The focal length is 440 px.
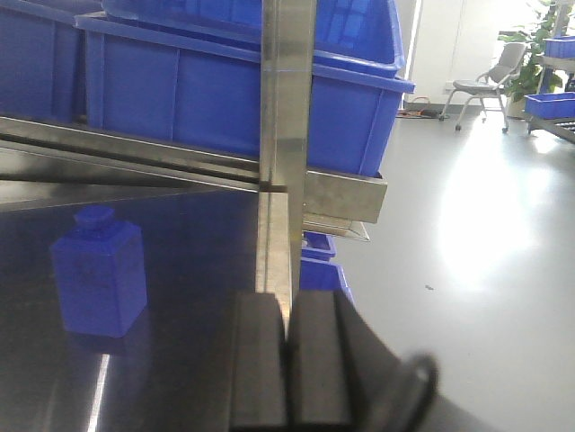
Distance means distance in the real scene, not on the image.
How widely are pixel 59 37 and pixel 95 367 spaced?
541 mm

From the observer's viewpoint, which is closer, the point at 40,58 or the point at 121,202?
the point at 121,202

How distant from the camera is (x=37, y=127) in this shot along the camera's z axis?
622mm

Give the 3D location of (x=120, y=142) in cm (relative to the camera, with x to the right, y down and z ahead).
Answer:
(-23.6, -8.3, 63.6)

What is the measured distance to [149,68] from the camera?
624 mm

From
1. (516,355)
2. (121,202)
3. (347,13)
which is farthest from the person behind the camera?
(516,355)

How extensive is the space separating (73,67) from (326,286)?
855 mm

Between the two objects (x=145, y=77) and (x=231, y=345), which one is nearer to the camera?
(x=231, y=345)

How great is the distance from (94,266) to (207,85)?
388mm

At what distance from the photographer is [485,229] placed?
79.30 inches

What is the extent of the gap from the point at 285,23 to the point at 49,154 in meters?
0.354

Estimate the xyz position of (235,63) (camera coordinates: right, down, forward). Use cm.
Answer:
(-7.1, -19.1, 62.0)

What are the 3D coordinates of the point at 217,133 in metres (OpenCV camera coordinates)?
(-0.103, -0.100, 0.662)

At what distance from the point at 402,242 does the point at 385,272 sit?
257 mm

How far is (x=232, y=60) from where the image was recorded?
0.618 meters

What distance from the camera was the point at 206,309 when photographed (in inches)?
14.16

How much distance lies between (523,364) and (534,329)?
17.9 centimetres

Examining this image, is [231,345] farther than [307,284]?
No

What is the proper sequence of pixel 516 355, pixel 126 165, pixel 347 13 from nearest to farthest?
pixel 126 165
pixel 347 13
pixel 516 355

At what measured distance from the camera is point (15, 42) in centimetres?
65.3

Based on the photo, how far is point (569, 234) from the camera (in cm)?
198.3

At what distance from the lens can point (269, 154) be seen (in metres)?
0.598

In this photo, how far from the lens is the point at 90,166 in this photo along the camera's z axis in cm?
60.2
